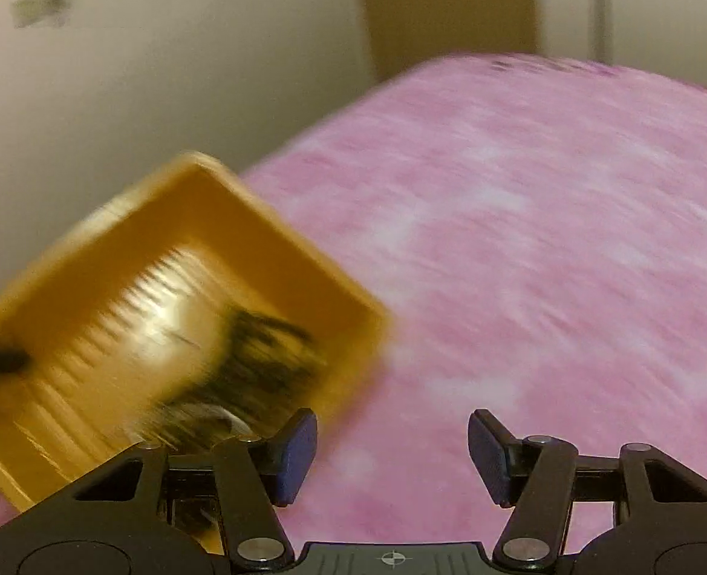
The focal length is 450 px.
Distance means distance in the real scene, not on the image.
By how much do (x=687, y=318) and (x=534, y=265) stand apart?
0.498ft

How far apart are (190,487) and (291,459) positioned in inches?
0.97

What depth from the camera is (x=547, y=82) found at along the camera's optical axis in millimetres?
816

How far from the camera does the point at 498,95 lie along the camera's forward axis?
770 millimetres

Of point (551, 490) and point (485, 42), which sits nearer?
point (551, 490)

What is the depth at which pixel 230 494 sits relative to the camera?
7.2cm

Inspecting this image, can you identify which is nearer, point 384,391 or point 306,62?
point 384,391

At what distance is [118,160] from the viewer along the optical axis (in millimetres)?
1225

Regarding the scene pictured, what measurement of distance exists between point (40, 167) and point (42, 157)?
0.100ft

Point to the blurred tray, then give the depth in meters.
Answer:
(273, 231), 0.312 meters

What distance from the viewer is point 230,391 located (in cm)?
29.1

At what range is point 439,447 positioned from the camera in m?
0.27

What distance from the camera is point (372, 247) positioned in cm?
44.9

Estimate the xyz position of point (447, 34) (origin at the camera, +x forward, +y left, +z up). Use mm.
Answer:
(1864, -419, 1200)

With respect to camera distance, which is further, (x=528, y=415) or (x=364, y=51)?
(x=364, y=51)

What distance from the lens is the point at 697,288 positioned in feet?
1.08

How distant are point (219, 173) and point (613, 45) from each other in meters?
1.96

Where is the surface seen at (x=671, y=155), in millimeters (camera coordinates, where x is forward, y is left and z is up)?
(526, -463, 203)
